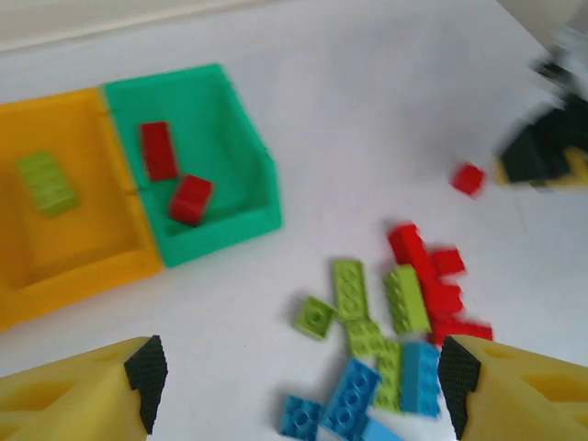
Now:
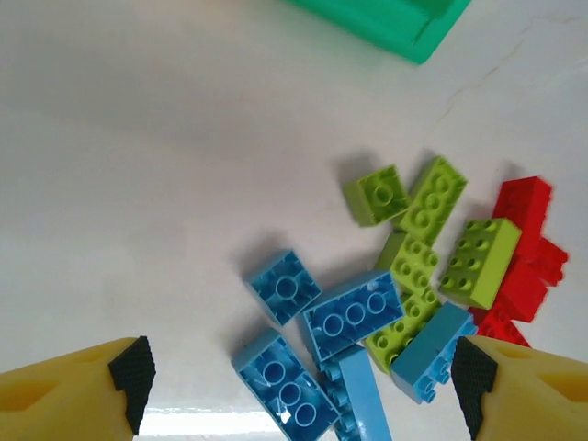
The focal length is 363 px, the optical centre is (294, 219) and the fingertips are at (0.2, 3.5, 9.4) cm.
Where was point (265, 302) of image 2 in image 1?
[296, 437]
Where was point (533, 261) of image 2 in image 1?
[434, 275]
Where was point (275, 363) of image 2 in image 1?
out of view
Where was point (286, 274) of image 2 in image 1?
[296, 408]
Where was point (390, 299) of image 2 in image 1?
[366, 370]
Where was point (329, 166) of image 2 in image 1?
[278, 320]
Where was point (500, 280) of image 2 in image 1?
[423, 305]
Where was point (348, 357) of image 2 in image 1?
[364, 431]
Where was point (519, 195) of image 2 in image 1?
[397, 242]
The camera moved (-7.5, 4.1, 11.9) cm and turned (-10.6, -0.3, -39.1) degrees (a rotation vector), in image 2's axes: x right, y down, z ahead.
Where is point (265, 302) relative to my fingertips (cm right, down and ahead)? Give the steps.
Match in image 1: (296, 437)
Lens distortion: small
Without the rotation = (296, 437) rotated by (10.6, 0.3, 39.1) degrees = (192, 316)
Disparity in x = 192 − 265 = -73 px
Pixels from centre = 192 − 294 = -102 px
Depth = (focal length × move right − pixels from centre × move ahead) ÷ disparity = (363 × (-7.5) − (-102) × 11.9) ÷ (-73) = (-2722.5 − (-1213.8)) ÷ (-73) = -1508.7 ÷ (-73) = 20.7 cm
Right of the camera = (x − centre x) × depth ÷ focal length = (265 − 294) × 20.7 ÷ 363 = -1.7 cm
Down from the camera = (y − centre y) × depth ÷ focal length = (302 − 219) × 20.7 ÷ 363 = 4.7 cm
Offset = (right, down, depth) − fingertips = (-1.7, 4.7, 20.7) − (0.2, 3.5, 9.4) = (-1.9, 1.2, 11.3) cm
Between the fingers? no
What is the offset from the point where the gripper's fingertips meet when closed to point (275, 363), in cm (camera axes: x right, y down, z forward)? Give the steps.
Match in image 1: out of view, so can't triangulate
Depth ≈ 20.2 cm
Right of the camera = (x − centre x) × depth ÷ focal length = (275 − 294) × 20.2 ÷ 363 = -1.1 cm
Down from the camera = (y − centre y) × depth ÷ focal length = (363 − 219) × 20.2 ÷ 363 = 8.0 cm
Offset = (right, down, depth) − fingertips = (-1.1, 8.0, 20.2) − (0.2, 3.5, 9.4) = (-1.3, 4.5, 10.8) cm
Between the fingers? no
